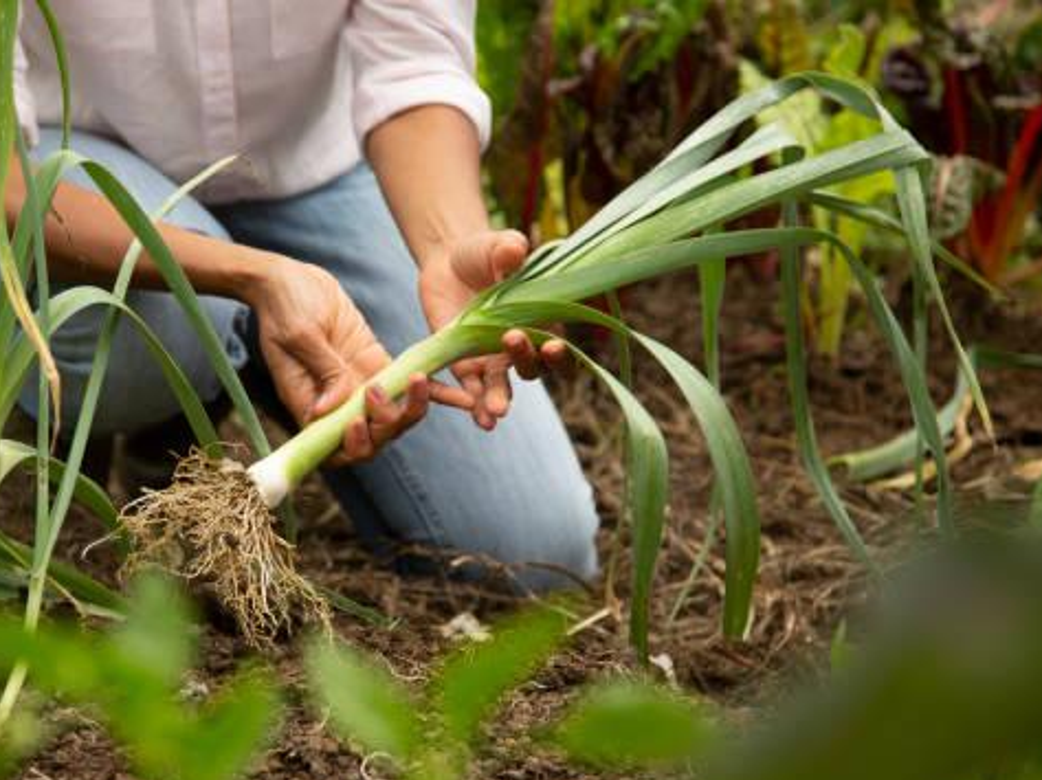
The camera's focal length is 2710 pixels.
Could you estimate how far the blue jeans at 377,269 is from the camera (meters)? 1.932 m
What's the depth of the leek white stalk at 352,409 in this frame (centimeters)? 148.6 cm
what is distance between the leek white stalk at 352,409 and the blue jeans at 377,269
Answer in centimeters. 45.9 cm
